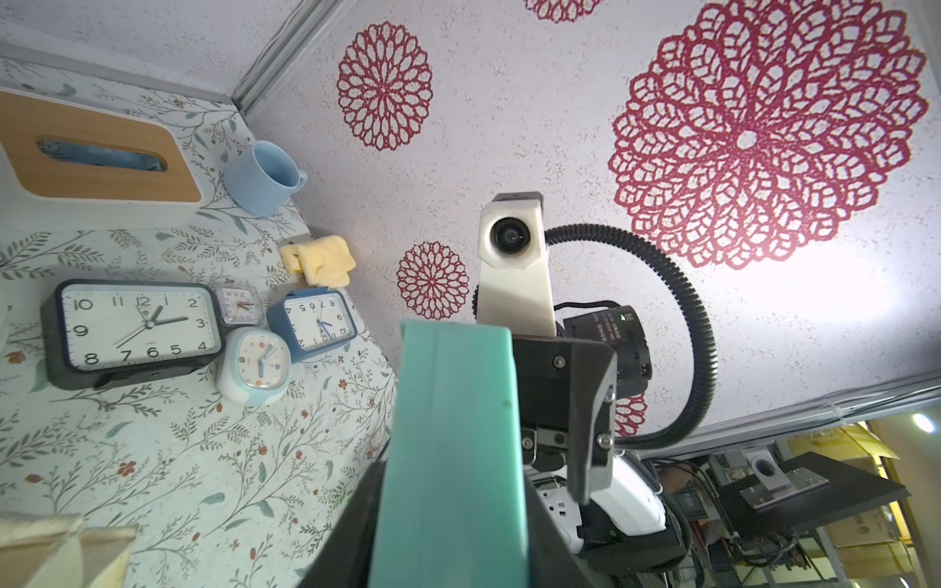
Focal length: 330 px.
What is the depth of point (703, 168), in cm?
52.4
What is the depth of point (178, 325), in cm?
40.2
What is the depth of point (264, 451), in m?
0.450
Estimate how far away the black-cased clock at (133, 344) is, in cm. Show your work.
True span ≈ 11.0 cm
Edges: (126, 281), (138, 382)
Span in pixels = √((138 − 126)² + (382 − 281)²) = 102 px
Distance = focal length × true span / span in pixels = 330 × 11.0 / 102 = 35.6 cm
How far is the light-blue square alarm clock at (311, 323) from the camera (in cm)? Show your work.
True span ≈ 11.1 cm
Edges: (297, 290), (324, 352)
Span in pixels = √((324 − 297)² + (352 − 290)²) = 68 px
Distance = focal length × true span / span in pixels = 330 × 11.1 / 68 = 53.9 cm
